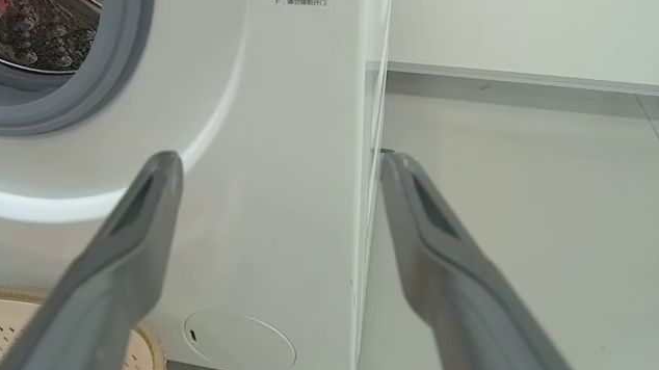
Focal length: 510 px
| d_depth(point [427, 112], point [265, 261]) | 511 mm. |
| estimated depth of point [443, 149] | 813 mm. |
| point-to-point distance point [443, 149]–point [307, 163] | 539 mm. |
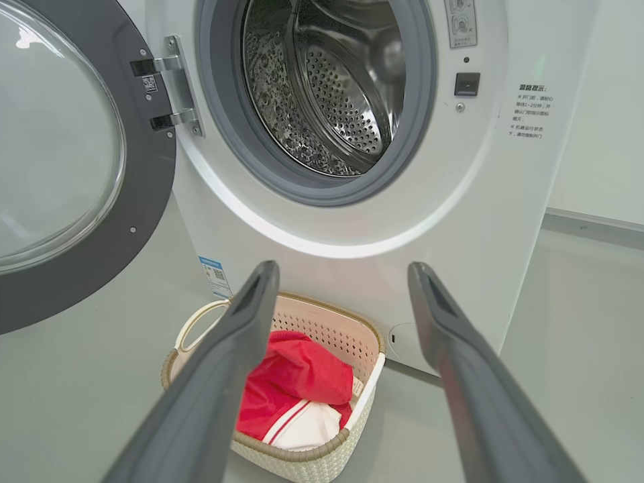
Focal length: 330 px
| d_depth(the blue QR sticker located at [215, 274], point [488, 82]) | 367 mm. |
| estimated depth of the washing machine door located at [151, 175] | 440 mm. |
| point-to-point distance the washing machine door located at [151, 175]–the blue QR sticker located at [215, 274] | 257 mm. |
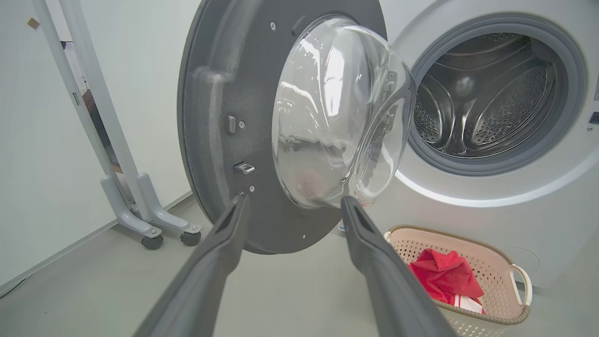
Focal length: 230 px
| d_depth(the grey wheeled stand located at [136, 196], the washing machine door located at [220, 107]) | 518 mm. |
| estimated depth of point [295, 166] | 276 mm. |
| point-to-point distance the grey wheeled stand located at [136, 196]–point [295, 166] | 680 mm. |
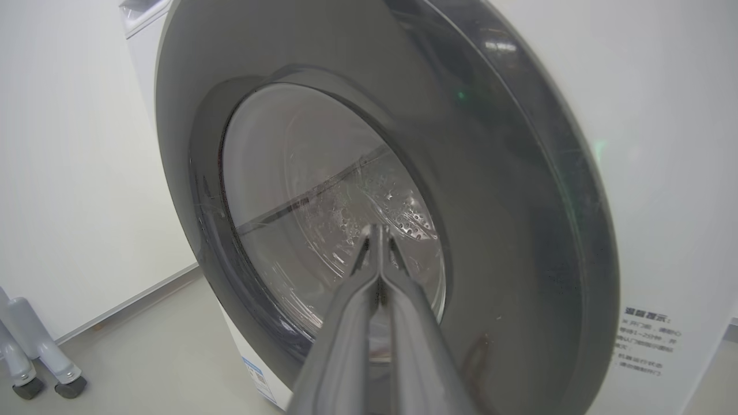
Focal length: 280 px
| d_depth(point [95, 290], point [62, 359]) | 159 mm. |
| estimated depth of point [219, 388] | 598 mm. |
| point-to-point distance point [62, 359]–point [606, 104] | 1043 mm. |
